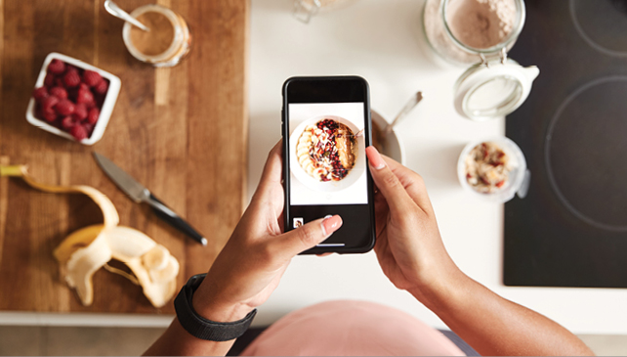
A gripper closing on the kitchen knife needs an opening of about 0.019 meters.
A gripper closing on the black smartphone case needs an opening of about 0.081 meters.
A gripper closing on the smartphone needs an opening of about 0.080 meters.
Given the black wristwatch and the kitchen knife, the farther one from the lens is the kitchen knife.
The true length of the kitchen knife, not its pixel size, is 0.171 meters.
